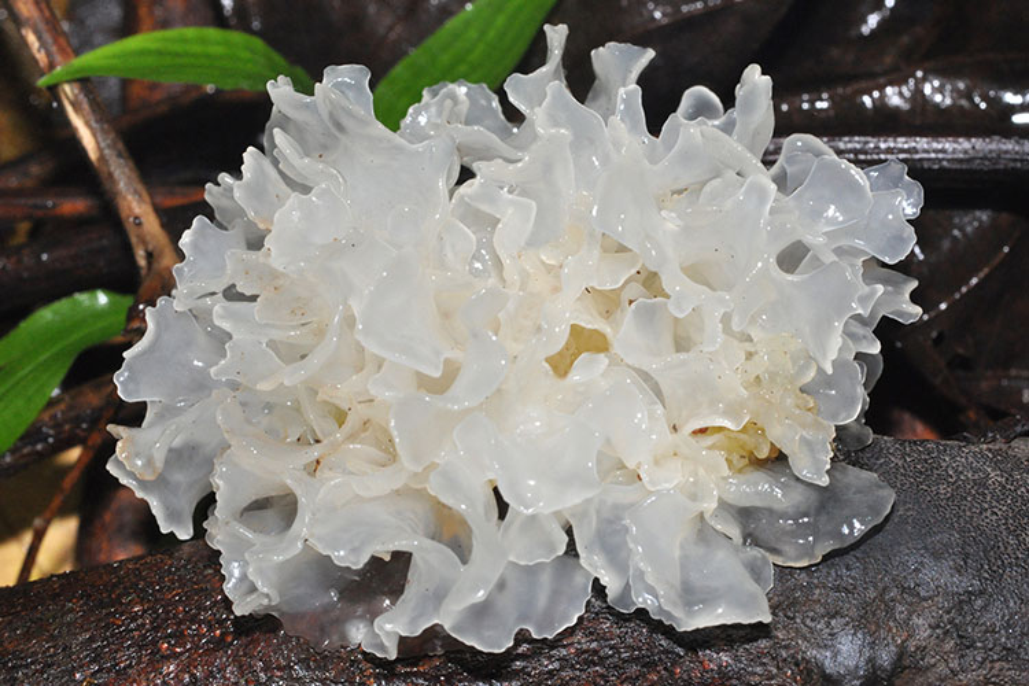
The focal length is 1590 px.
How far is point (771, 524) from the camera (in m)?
0.15
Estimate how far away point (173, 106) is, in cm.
24.0
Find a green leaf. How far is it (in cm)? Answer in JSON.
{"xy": [187, 59], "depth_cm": 19.9}
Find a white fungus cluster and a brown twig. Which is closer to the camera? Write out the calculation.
White fungus cluster: at (520, 357), depth ≈ 14.4 cm
Brown twig: at (69, 483), depth ≈ 19.9 cm
Comparison: 14.4 < 19.9
Closer to the camera: white fungus cluster
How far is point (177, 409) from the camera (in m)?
0.16
